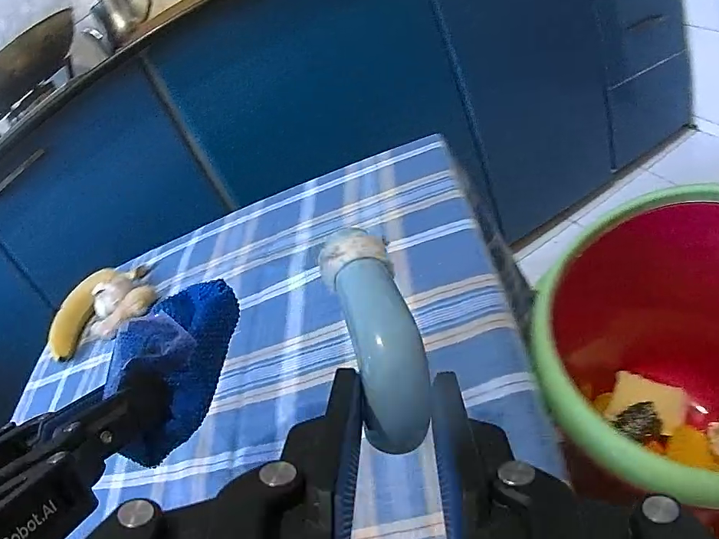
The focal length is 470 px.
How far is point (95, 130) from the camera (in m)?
0.591
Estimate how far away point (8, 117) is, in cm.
68.3
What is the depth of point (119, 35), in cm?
83.1
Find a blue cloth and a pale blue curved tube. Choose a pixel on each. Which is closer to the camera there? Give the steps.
Blue cloth: pixel (180, 342), depth ≈ 17.4 cm
Pale blue curved tube: pixel (385, 335), depth ≈ 11.9 cm
Depths: 11.9 < 17.4
Answer: pale blue curved tube
